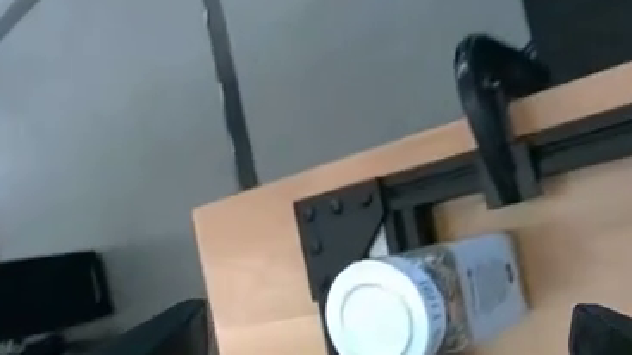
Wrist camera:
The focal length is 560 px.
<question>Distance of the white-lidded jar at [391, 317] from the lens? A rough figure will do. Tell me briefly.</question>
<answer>It's roughly 19 cm from the lens.</answer>
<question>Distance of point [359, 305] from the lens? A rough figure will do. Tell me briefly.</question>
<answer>It's roughly 20 cm from the lens.</answer>
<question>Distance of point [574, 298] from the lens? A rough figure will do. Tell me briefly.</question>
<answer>It's roughly 25 cm from the lens.</answer>
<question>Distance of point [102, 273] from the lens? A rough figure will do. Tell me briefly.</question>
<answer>It's roughly 200 cm from the lens.</answer>
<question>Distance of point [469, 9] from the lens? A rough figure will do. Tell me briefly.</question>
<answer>It's roughly 119 cm from the lens.</answer>
